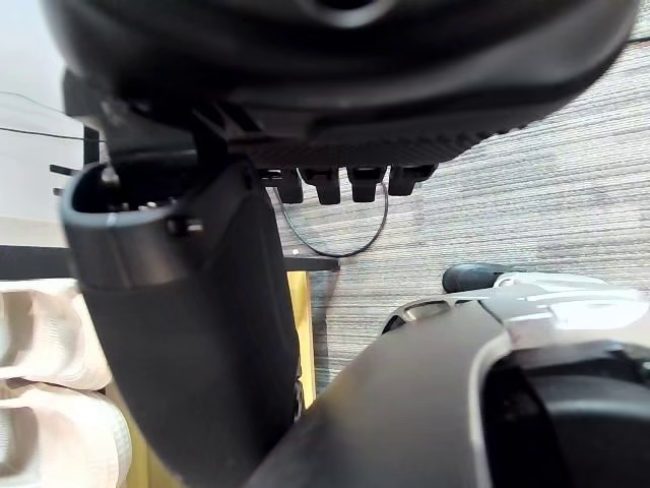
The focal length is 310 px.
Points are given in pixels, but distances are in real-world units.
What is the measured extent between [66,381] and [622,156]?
0.717 metres

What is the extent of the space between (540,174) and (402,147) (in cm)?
55.3

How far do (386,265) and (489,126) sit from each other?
0.563m

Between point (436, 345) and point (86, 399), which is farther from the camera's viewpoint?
point (86, 399)

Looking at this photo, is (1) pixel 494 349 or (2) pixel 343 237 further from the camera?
(2) pixel 343 237

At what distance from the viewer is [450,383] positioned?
59 mm

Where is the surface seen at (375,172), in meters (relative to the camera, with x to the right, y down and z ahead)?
(0.014, -0.024, 0.097)

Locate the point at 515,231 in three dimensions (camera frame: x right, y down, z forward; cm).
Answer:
(30.8, -2.9, 51.2)

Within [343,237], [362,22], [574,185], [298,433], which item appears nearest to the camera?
[362,22]

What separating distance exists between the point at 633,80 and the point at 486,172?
237 millimetres

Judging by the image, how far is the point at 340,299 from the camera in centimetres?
64.9

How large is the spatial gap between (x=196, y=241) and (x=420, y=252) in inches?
22.26

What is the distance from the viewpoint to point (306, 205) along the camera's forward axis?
0.698m

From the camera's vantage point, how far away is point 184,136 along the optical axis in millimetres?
48

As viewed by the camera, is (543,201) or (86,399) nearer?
(86,399)

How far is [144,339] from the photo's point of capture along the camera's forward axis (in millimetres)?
48

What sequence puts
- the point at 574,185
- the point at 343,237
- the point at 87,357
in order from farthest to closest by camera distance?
the point at 343,237 → the point at 574,185 → the point at 87,357

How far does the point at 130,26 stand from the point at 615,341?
101mm

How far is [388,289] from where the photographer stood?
0.604 m

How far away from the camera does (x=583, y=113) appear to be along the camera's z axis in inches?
18.74

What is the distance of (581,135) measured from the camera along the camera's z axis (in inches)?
18.75

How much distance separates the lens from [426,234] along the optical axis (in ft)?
1.889

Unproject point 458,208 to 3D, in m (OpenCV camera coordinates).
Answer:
(0.229, -0.071, 0.552)
